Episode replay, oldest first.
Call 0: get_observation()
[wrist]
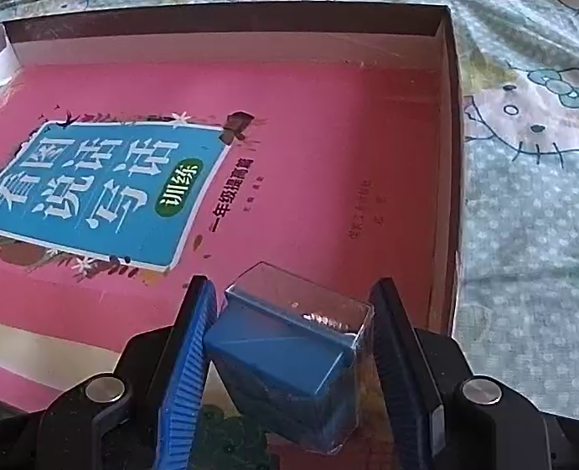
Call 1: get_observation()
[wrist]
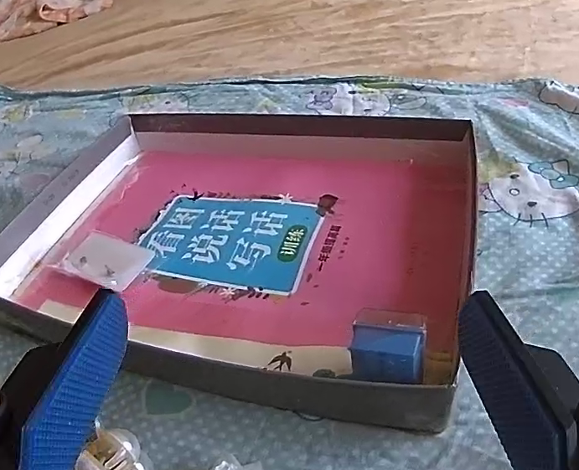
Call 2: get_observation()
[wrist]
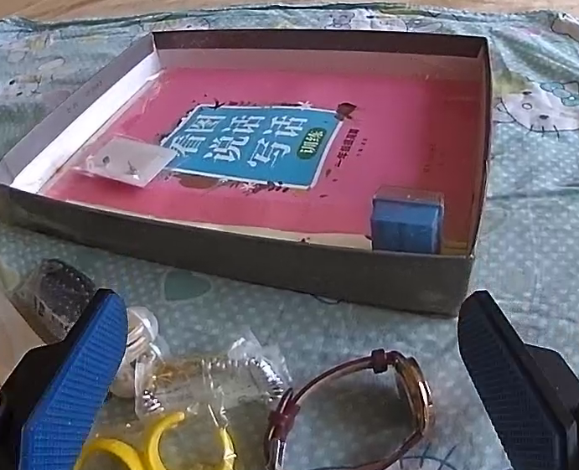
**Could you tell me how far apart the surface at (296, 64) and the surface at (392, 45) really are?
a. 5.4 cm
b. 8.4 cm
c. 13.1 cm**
b. 8.4 cm

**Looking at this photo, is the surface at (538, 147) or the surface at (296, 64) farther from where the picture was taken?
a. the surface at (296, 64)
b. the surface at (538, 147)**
a. the surface at (296, 64)

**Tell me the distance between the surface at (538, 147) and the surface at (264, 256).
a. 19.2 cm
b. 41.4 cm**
a. 19.2 cm

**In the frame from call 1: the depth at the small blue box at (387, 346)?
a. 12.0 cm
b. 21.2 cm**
b. 21.2 cm

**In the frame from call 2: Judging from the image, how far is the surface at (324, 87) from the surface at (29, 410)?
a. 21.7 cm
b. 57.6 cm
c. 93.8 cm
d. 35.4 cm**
d. 35.4 cm

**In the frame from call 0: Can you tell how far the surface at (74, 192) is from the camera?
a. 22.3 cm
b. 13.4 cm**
a. 22.3 cm

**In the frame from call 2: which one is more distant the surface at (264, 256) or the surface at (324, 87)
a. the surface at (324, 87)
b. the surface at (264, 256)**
a. the surface at (324, 87)

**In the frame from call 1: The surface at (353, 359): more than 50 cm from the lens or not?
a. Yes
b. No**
b. No

